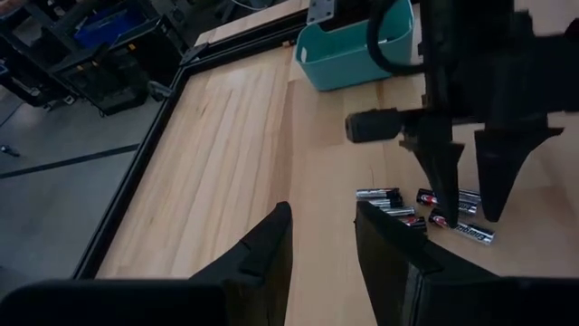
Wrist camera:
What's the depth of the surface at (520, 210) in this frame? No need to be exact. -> 10 in.
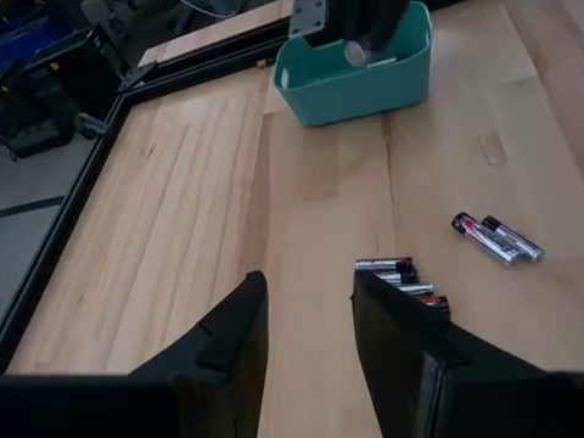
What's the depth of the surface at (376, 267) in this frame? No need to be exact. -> 12 in.
